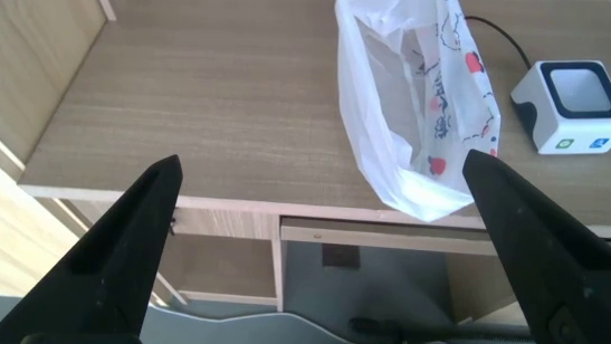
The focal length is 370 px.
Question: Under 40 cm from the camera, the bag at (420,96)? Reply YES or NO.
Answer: NO

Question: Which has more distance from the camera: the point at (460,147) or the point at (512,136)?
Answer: The point at (512,136)

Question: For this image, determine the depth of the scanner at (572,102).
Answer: 47.7 cm

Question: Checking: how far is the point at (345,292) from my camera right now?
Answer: 106.5 cm

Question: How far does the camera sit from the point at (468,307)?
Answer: 96.7 cm

